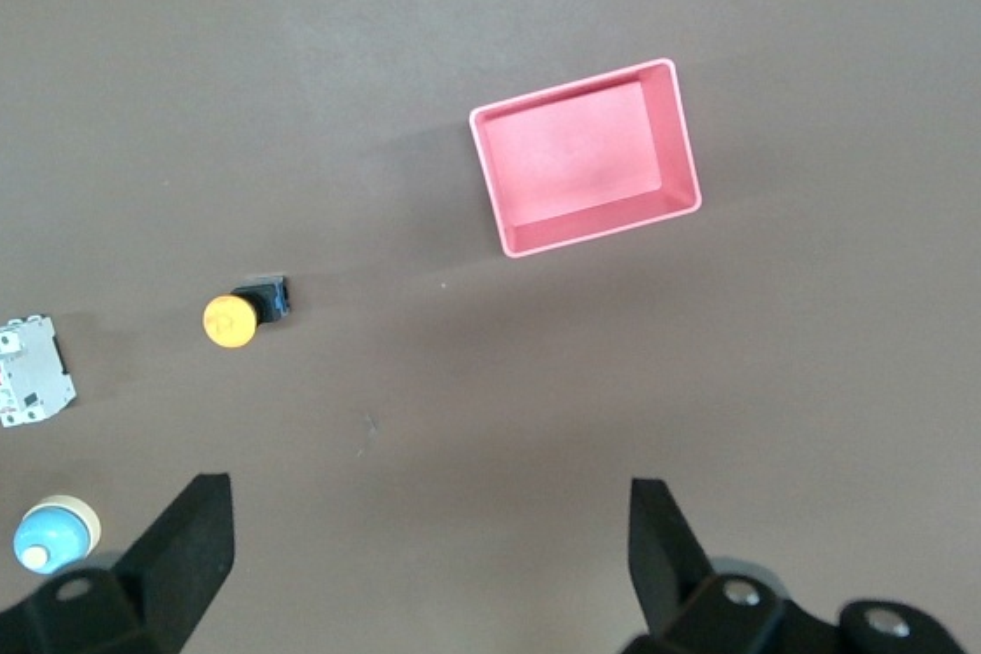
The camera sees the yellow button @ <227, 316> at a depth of 469 mm.
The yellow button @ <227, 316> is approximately 37 mm in width.
